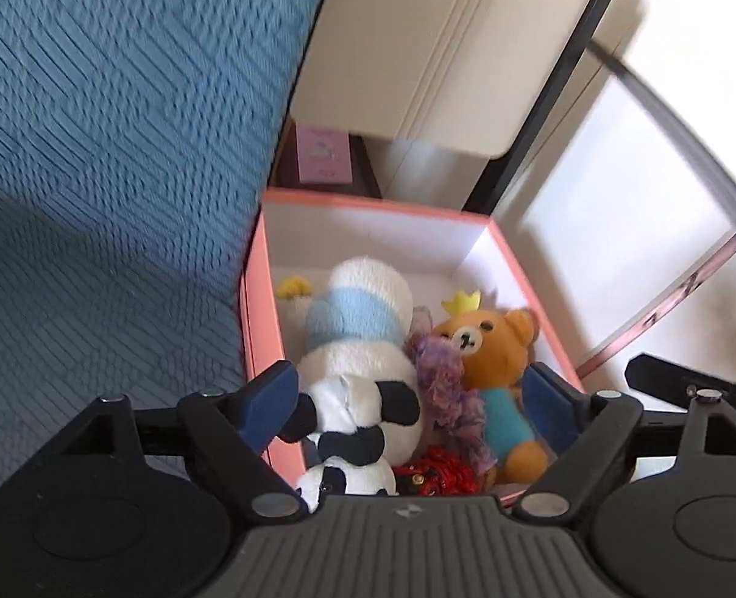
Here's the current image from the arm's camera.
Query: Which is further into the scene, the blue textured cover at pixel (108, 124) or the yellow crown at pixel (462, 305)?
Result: the yellow crown
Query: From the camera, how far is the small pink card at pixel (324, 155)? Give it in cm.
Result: ~114 cm
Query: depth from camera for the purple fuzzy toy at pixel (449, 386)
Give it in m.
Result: ~0.38 m
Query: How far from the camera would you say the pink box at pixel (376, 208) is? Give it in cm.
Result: ~53 cm
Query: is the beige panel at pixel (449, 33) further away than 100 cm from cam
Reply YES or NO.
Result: NO
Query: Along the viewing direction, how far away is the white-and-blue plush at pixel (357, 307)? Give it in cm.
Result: ~43 cm
